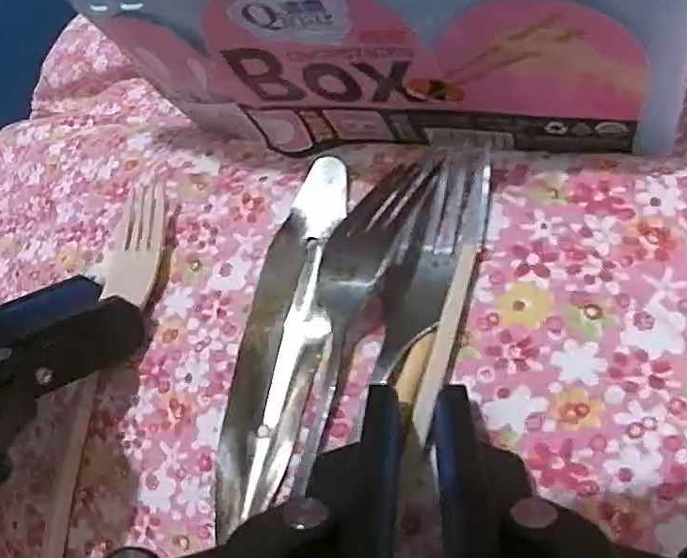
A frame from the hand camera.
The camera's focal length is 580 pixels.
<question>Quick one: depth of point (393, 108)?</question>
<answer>15.7 cm</answer>
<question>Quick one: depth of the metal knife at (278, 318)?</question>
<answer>15.7 cm</answer>
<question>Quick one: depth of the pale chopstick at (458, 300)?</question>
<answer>13.9 cm</answer>
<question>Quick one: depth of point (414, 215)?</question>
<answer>15.4 cm</answer>
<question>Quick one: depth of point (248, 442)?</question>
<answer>14.5 cm</answer>
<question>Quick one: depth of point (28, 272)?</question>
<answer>22.7 cm</answer>
